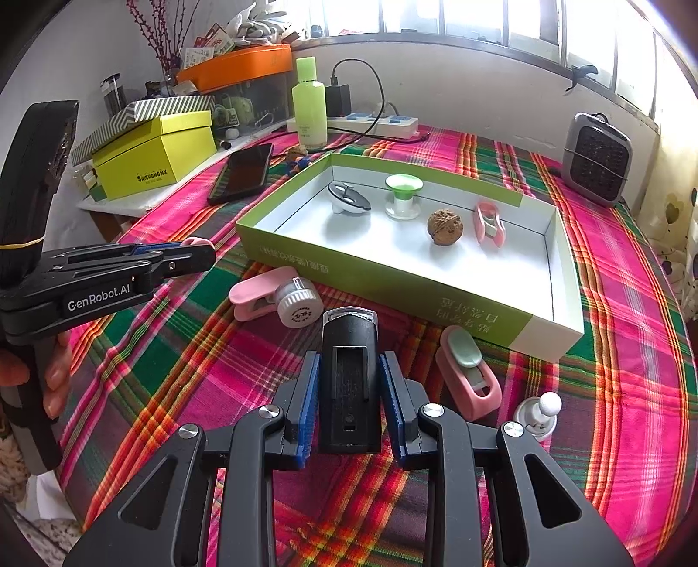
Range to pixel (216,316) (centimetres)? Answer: Its depth is about 17.6 centimetres.
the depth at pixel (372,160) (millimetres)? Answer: 248 millimetres from the camera.
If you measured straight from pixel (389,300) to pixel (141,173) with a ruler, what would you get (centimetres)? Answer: The distance is about 50.9 centimetres.
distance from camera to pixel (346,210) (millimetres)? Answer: It's about 243 millimetres away.
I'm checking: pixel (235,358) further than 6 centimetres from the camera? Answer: Yes.
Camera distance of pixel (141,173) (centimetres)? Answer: Pixel (141,173) sits about 35.8 centimetres away.
